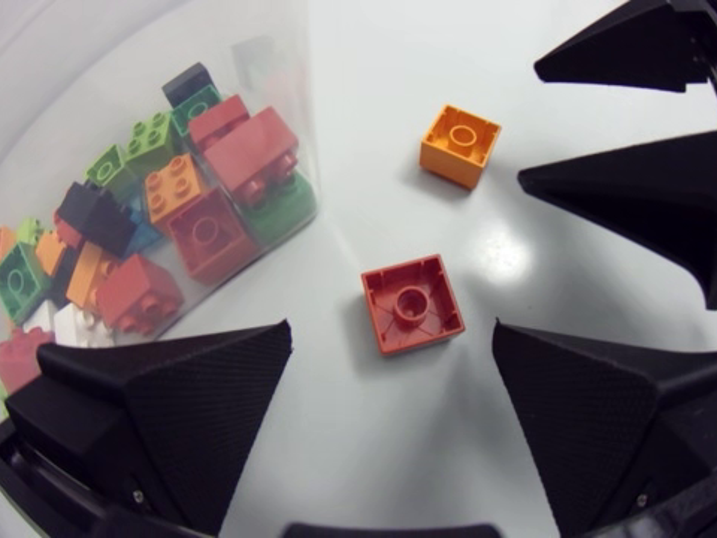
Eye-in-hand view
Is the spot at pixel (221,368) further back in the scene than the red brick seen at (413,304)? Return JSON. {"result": false}
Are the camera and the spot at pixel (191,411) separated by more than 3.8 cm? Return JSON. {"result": true}
